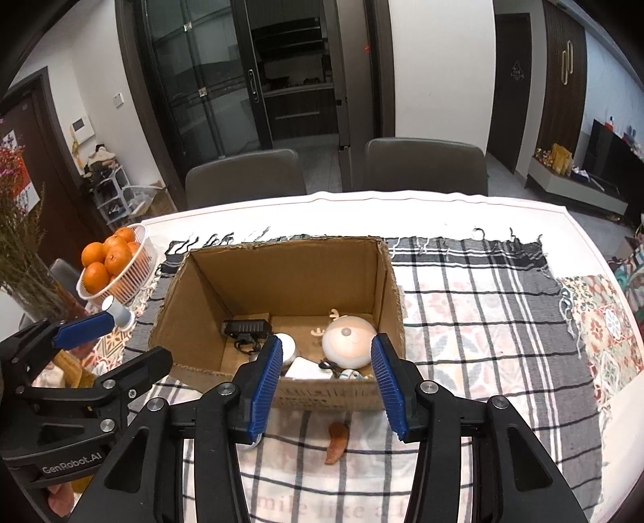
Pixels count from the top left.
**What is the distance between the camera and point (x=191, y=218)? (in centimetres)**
The depth is 62 cm.

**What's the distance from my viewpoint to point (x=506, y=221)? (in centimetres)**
About 48 cm from the camera.

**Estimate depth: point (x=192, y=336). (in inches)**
Approximately 10 in.

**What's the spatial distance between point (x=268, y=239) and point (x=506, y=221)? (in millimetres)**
That's roughly 566 mm.

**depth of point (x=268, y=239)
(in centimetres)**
Depth: 51 cm.

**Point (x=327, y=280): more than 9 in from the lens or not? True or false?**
true

